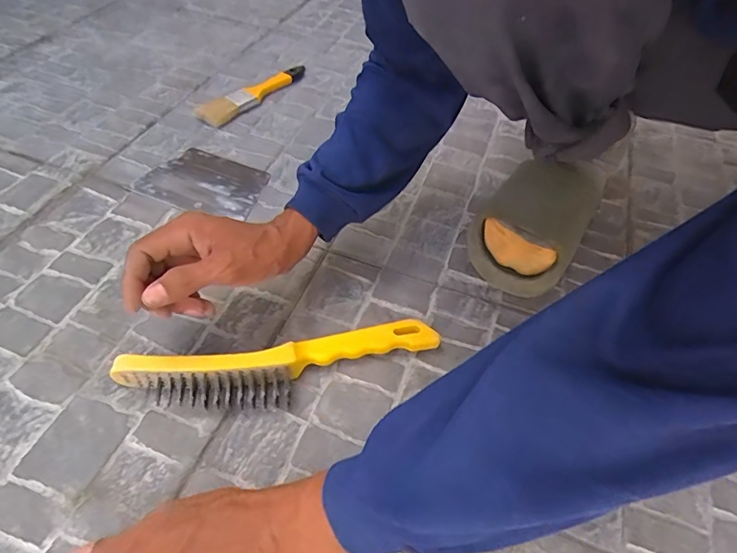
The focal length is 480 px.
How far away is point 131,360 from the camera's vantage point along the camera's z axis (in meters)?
0.374

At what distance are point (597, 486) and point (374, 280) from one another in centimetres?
31.9

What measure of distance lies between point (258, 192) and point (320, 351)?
0.782 ft

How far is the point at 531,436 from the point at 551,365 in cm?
3.2

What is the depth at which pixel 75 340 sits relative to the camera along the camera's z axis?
1.357ft

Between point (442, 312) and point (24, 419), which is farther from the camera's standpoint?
point (442, 312)

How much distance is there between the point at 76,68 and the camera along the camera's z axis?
706 millimetres

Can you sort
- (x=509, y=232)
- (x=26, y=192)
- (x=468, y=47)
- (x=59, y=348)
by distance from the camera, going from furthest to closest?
(x=26, y=192)
(x=509, y=232)
(x=59, y=348)
(x=468, y=47)

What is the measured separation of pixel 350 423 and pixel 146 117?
0.500m

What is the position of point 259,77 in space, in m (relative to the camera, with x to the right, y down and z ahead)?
(-0.162, -0.296, 0.720)

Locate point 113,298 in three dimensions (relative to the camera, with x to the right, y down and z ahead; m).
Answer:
(-0.233, 0.021, 0.444)

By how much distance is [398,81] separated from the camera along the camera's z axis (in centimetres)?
41.0

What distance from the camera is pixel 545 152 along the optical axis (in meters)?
0.436

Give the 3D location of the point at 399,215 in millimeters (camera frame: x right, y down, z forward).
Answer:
(35, -69, 554)

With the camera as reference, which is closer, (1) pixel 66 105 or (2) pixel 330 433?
(2) pixel 330 433

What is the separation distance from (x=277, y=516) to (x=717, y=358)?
0.242 m

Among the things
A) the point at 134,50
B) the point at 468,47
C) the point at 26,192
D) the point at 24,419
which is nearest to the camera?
the point at 468,47

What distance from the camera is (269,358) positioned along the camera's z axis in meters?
0.386

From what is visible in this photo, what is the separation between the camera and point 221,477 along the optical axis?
0.351 m

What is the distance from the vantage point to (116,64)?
0.731m

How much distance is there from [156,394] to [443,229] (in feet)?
1.076

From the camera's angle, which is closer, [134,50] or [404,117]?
[404,117]

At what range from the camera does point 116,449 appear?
35.7cm
